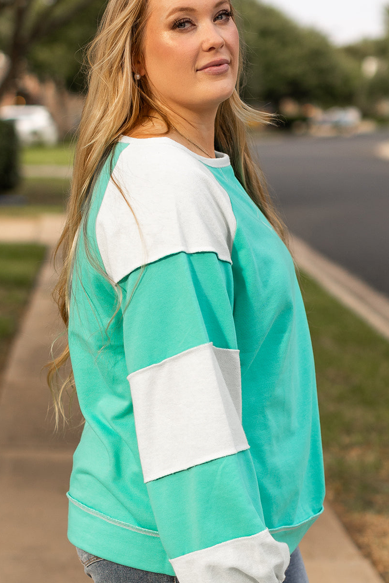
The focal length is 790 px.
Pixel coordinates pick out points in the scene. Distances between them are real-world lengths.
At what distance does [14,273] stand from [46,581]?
20.1ft

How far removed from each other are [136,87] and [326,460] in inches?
121

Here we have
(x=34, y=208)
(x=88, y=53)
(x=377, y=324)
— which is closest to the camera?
(x=88, y=53)

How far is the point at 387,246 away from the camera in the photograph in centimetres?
1106

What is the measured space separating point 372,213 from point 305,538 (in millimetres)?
11910

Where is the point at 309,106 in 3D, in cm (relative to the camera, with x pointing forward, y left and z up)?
(7607, -1092, 1762)

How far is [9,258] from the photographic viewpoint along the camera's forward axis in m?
9.97

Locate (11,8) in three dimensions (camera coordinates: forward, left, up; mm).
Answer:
(19489, 4478, 6902)

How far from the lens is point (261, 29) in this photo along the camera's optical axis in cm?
6704

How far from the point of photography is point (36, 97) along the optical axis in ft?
215

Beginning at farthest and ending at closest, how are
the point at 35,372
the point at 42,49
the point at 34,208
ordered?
the point at 42,49 > the point at 34,208 > the point at 35,372

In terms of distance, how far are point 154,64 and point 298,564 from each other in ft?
3.34

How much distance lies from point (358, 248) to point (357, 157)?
22184 mm

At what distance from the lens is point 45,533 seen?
10.8 ft

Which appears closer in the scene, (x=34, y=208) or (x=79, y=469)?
(x=79, y=469)

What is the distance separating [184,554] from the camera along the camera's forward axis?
1.18 m

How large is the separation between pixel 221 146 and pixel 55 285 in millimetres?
485

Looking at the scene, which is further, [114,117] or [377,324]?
[377,324]

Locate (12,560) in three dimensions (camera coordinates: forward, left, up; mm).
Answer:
(3065, 711, -1052)

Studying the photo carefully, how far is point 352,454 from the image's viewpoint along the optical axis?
4.18 meters

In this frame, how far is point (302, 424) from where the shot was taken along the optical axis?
146 cm

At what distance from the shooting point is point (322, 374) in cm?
549
